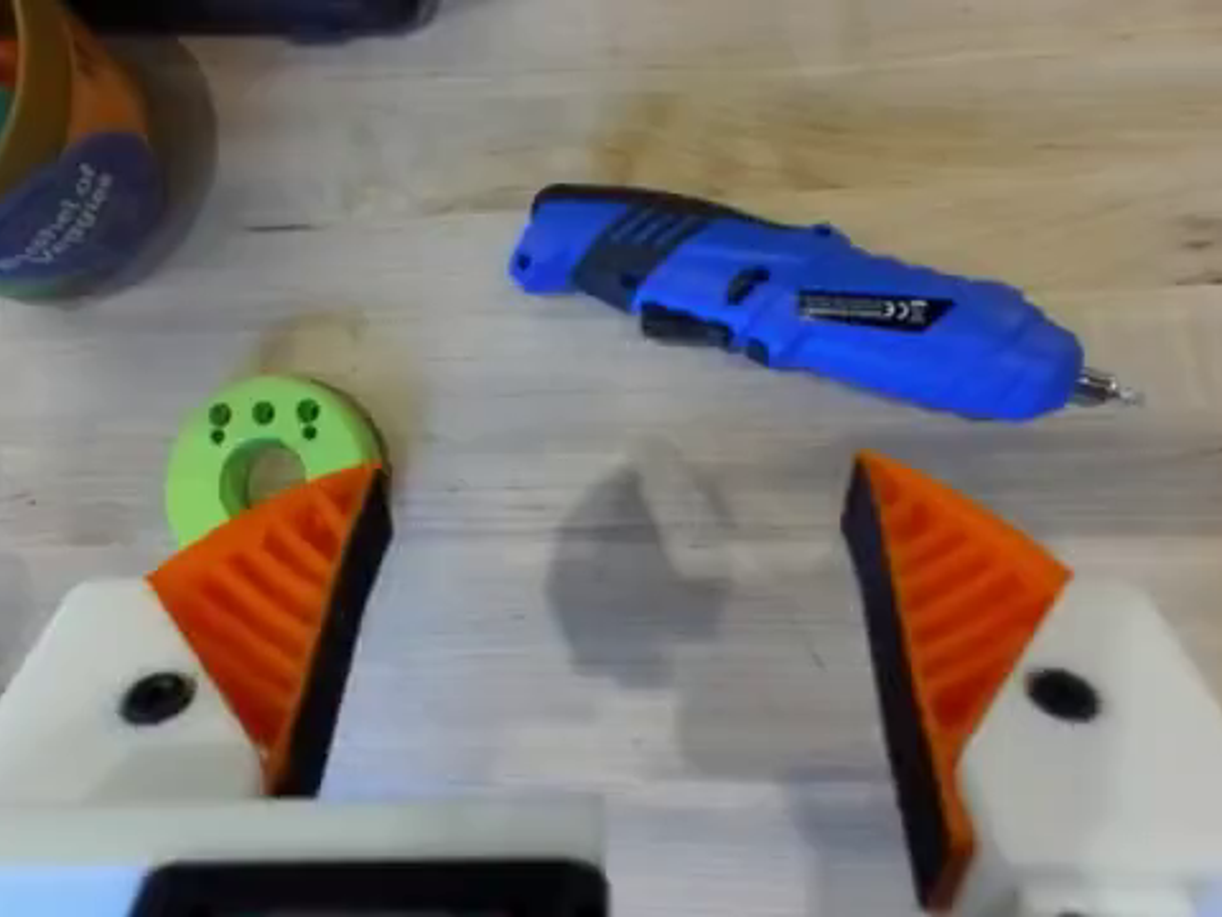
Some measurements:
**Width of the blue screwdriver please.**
4.8 centimetres

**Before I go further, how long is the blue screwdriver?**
22.0 centimetres

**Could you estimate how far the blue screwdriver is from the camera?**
32.9 centimetres

